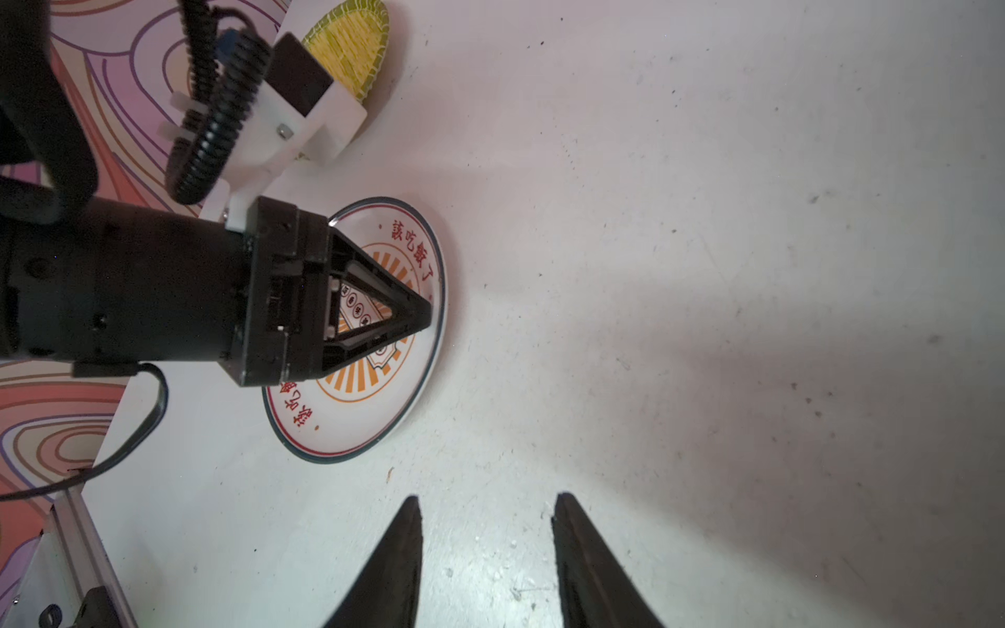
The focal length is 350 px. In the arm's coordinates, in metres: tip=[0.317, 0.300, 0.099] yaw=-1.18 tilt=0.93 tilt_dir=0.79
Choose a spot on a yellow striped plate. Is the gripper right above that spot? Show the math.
Yellow striped plate: at (354, 32)
Spot straight below the gripper: (581, 493)
Offset right in the image ≈ -0.191 m
Offset up in the image ≈ 0.399 m
Image right, in the arm's axes = (cos(yaw), sin(yaw)) = (cos(-1.18), sin(-1.18)) = (0.381, -0.925)
Image up, in the arm's axes = (-sin(yaw), cos(yaw)) = (0.925, 0.381)
Move = offset right * image right + offset up * image up = -0.191 * (0.381, -0.925) + 0.399 * (0.925, 0.381) = (0.296, 0.329) m
New position = tip + move = (0.317, 0.300) + (0.296, 0.329) = (0.613, 0.629) m
Length of the move = sqrt(0.296^2 + 0.329^2) = 0.443 m
Lined up (within 0.02 m)? 0.443 >= 0.02, so no
